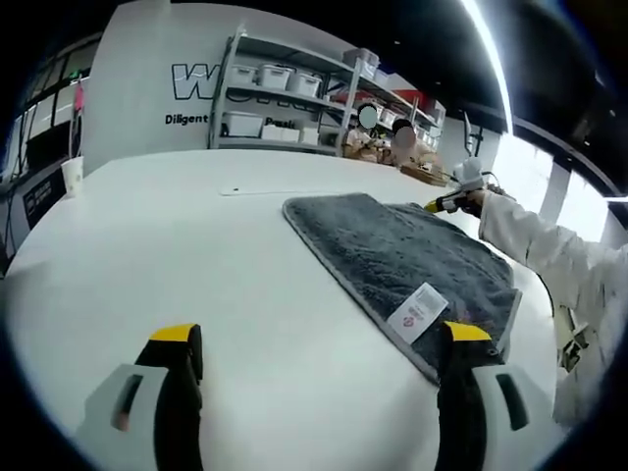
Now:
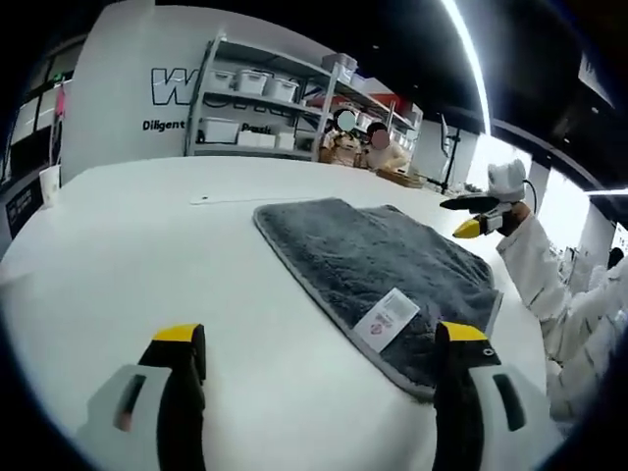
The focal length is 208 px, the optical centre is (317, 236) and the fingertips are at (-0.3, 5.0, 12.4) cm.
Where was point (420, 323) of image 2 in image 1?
[448, 317]
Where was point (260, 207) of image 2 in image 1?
[289, 200]
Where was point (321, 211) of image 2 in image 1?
[348, 205]
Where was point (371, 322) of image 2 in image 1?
[403, 314]
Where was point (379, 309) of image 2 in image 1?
[411, 302]
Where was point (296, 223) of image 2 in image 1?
[327, 216]
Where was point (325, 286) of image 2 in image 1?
[358, 279]
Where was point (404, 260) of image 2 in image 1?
[430, 256]
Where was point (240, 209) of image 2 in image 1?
[270, 201]
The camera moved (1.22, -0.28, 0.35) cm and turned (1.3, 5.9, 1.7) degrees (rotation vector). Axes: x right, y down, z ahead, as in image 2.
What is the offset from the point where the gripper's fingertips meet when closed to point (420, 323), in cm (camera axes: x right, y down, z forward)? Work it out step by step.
Same point in image 1: (448, 317)
Lens distortion: too large to triangulate
Estimated depth ≈ 14.5 cm
Right of the camera ≈ 8.4 cm
Down from the camera ≈ 7.2 cm
Offset = (right, down, depth) − fingertips = (8.4, 7.2, 14.5) − (-0.3, 5.0, 12.4) = (8.7, 2.2, 2.1) cm
Would closing now pinch that exact spot? no
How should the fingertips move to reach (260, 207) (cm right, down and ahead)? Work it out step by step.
Same point in image 1: (289, 200)
Lens distortion: small
Without the rotation = (289, 200) rotated by (-1.3, -5.9, -1.7) degrees = (266, 205)
Disparity in x = 266 − 260 = 6 px, too small to triangulate
Estimated depth ≈ 31.3 cm
Right of the camera ≈ -8.9 cm
Down from the camera ≈ -4.4 cm
Offset = (right, down, depth) − fingertips = (-8.9, -4.4, 31.3) − (-0.3, 5.0, 12.4) = (-8.6, -9.4, 18.9) cm
Would closing now pinch that exact spot? no
